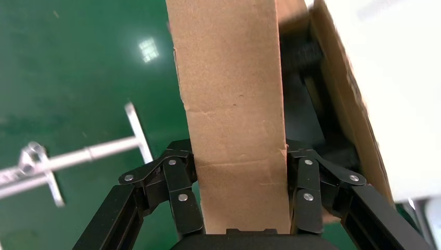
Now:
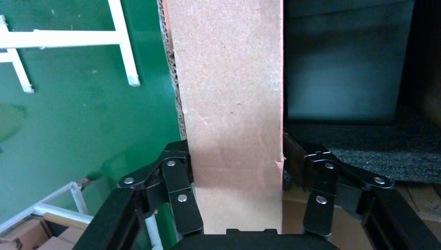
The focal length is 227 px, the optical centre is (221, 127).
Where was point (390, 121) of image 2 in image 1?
[323, 143]
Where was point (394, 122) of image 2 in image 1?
[326, 143]
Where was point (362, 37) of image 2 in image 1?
[289, 105]
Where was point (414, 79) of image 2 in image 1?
[330, 118]
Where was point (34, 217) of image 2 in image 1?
out of view
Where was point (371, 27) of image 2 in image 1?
[290, 100]
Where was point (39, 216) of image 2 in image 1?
out of view
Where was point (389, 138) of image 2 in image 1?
[321, 151]
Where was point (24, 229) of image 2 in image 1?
out of view
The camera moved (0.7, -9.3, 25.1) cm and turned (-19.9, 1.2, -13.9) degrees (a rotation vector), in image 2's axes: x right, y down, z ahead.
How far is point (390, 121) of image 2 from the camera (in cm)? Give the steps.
Match in image 1: (323, 143)
Lens distortion: small
Without the rotation = (323, 143) rotated by (19.9, -1.2, 13.9) degrees = (322, 88)
Parallax in x = 322 - 390 = -68 px
Pixels from centre = 322 - 221 = 101 px
Depth = (focal length * move right - pixels from centre * move ahead) / parallax = (227 * 0.7 - 101 * 25.1) / (-68) = (158.9 - 2535.1) / (-68) = -2376.2 / (-68) = 34.9 cm
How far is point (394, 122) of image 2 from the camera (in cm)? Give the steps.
Match in image 1: (326, 143)
Lens distortion: small
Without the rotation = (326, 143) rotated by (19.9, -1.2, 13.9) degrees = (325, 89)
Parallax in x = 325 - 394 = -69 px
Pixels from centre = 325 - 221 = 104 px
Depth = (focal length * move right - pixels from centre * move ahead) / parallax = (227 * 0.7 - 104 * 25.1) / (-69) = (158.9 - 2610.4) / (-69) = -2451.5 / (-69) = 35.5 cm
